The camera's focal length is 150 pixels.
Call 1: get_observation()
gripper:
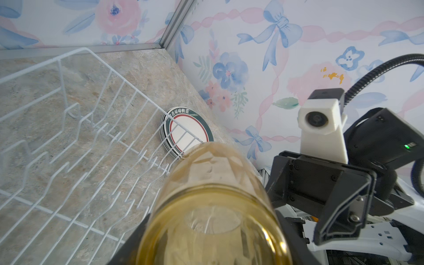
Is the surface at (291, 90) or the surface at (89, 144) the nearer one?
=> The surface at (89, 144)
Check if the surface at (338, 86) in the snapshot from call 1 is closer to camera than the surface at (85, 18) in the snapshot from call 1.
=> No
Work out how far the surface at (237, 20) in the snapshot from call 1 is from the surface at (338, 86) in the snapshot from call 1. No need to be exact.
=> About 16 inches
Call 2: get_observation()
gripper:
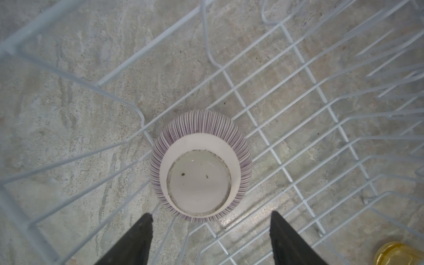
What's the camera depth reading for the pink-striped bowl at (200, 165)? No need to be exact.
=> About 5 inches
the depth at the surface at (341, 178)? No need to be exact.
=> About 8 inches
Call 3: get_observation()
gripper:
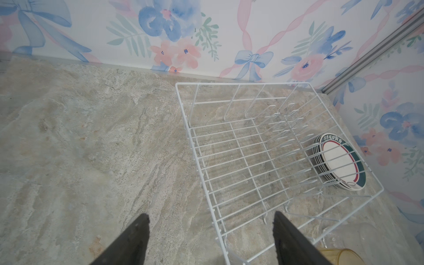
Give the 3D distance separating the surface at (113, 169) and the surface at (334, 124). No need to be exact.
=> About 32 inches
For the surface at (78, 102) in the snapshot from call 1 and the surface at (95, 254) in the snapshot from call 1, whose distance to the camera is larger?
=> The surface at (78, 102) in the snapshot from call 1
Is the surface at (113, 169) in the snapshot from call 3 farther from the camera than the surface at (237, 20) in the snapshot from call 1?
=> No
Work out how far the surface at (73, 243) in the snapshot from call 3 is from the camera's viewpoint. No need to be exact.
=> About 9 inches
